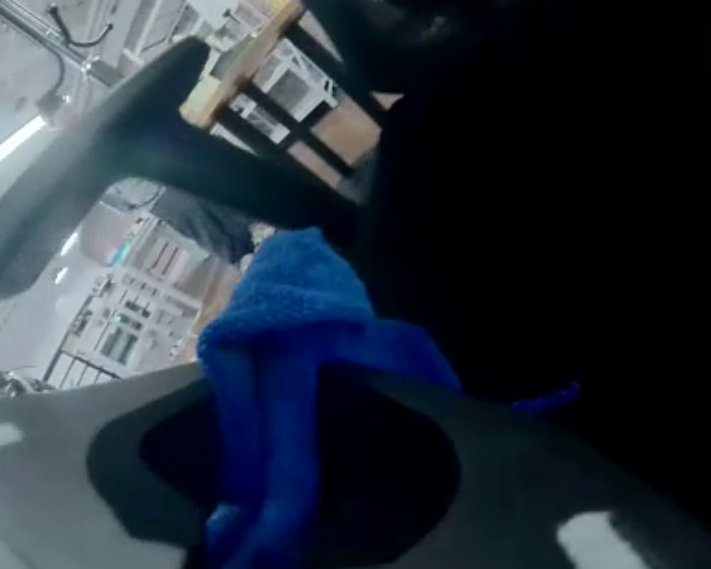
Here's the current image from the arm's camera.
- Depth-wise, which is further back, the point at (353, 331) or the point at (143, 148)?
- The point at (143, 148).
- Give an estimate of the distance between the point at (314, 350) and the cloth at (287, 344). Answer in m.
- About 0.010 meters.
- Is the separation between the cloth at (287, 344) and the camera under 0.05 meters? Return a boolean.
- False
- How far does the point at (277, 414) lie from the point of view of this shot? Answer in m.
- About 0.093 meters.
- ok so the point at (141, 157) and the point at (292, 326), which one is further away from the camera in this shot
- The point at (141, 157).
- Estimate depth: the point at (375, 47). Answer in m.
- About 0.244 meters.
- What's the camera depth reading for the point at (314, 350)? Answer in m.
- About 0.099 meters.
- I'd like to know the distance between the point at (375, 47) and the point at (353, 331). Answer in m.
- About 0.309 meters.
